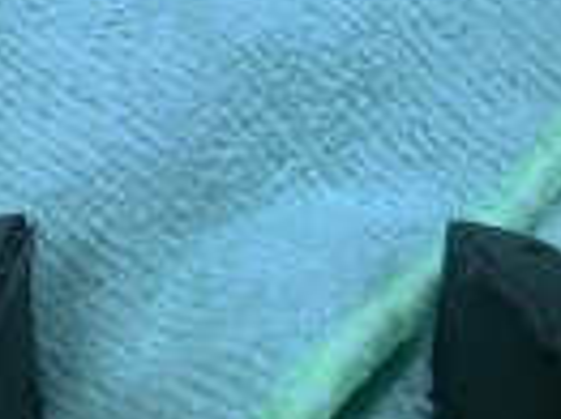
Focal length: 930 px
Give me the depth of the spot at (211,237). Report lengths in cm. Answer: The camera is 10.4cm from the spot at (211,237).
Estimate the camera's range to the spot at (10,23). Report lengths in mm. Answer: Roughly 110mm from the viewpoint.
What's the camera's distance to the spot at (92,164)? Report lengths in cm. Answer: Somewhere near 10.2cm.
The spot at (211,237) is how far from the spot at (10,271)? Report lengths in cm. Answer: Just about 2.5cm.
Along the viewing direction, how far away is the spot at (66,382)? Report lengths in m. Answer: Estimated at 0.095m.
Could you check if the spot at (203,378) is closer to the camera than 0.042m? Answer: No
